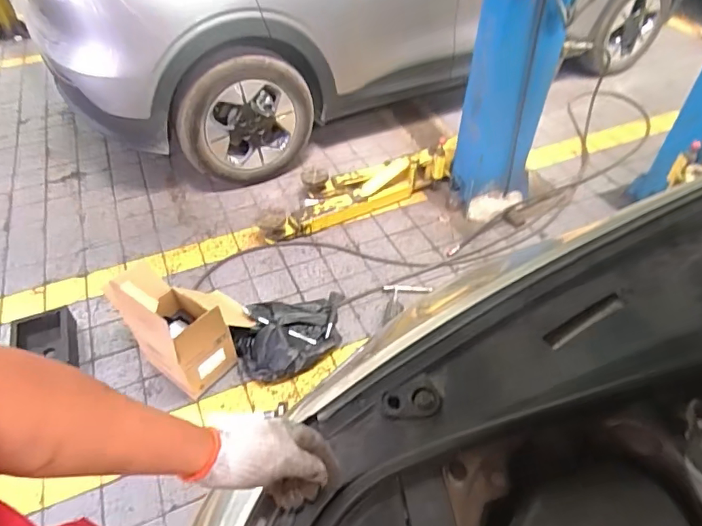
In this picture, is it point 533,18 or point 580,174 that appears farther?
point 580,174

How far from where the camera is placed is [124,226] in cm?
227.7

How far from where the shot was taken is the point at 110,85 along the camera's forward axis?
83.47 inches

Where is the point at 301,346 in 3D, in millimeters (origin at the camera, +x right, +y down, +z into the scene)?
(-170, 290, 1666)

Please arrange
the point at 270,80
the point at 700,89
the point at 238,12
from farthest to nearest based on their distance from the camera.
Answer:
the point at 270,80
the point at 238,12
the point at 700,89

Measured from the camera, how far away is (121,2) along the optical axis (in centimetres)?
191.2

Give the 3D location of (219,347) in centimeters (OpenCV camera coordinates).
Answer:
(-43.3, 27.9, 158.8)

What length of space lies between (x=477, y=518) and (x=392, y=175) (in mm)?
1716

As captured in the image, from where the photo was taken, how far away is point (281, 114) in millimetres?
2261

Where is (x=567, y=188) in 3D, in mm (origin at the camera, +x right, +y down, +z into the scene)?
(1012, -348, 2255)

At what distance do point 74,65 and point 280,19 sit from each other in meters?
0.95

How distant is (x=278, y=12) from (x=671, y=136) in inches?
66.86

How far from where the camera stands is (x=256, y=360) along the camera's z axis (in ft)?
5.34

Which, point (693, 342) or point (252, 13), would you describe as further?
point (252, 13)

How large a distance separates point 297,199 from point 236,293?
1.927 feet

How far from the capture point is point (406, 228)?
207.4 centimetres

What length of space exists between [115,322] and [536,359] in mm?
1682

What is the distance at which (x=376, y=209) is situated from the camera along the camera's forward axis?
7.207 feet

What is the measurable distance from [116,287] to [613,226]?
1311 millimetres

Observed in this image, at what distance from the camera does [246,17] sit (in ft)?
6.37

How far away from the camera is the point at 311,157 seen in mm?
2472

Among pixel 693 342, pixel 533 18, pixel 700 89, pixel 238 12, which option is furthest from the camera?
pixel 238 12

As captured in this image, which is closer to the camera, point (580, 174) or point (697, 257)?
point (697, 257)
